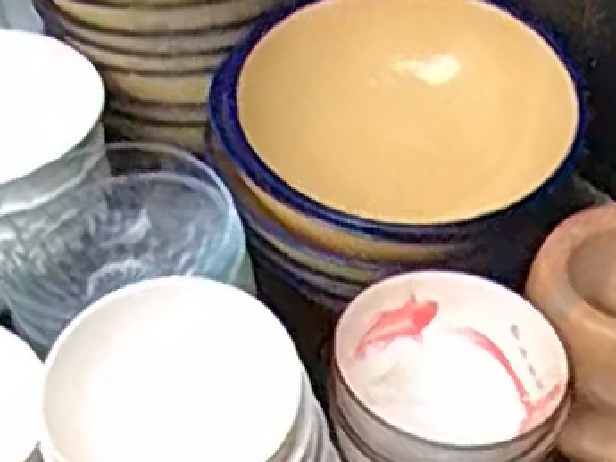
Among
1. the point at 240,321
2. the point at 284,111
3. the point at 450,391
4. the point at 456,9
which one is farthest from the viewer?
the point at 284,111

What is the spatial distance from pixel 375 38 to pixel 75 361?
278mm

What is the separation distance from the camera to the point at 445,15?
64.4 centimetres

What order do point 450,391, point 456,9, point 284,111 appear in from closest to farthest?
point 450,391
point 456,9
point 284,111

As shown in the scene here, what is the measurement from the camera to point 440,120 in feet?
2.206

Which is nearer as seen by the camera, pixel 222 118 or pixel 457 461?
pixel 457 461

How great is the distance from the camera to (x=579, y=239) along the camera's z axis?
59.4cm

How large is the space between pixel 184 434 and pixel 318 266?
17.2cm

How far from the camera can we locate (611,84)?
63.1 centimetres

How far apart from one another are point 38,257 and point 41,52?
17.9cm

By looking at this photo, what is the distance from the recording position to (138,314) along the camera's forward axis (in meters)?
0.495

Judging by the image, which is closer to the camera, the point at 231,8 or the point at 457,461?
the point at 457,461

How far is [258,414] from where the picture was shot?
1.543 ft

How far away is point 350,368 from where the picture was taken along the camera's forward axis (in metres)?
0.558

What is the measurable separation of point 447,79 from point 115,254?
209mm

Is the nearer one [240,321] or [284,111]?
[240,321]

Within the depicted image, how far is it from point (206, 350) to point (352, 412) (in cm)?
8.4

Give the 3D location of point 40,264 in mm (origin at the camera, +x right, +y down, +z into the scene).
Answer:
(-144, 19, 633)

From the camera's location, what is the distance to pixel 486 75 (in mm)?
649

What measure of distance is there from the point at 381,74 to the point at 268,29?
0.228ft

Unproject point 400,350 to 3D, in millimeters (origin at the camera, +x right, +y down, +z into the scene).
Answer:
(47, 60, 583)

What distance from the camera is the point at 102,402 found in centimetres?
47.2

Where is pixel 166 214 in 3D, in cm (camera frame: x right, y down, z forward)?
(-7.6, -0.8, 63.6)
